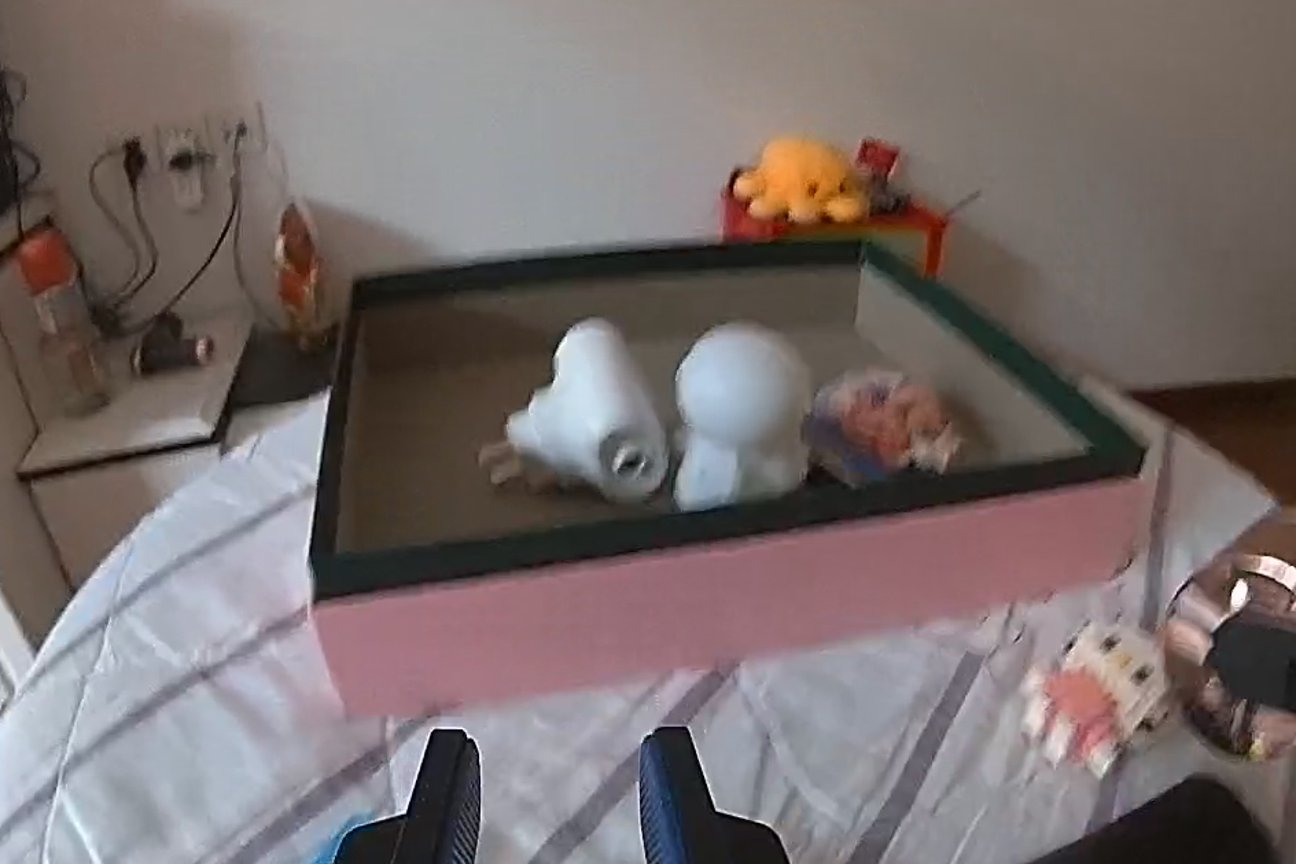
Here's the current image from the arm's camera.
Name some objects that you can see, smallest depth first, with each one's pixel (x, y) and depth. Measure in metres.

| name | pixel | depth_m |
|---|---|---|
| pink and white plush toy | [1108, 686] | 0.208 |
| pink box | [435, 587] | 0.223 |
| white round figurine | [744, 392] | 0.274 |
| white round figurine | [596, 423] | 0.294 |
| orange plush toy | [806, 182] | 1.135 |

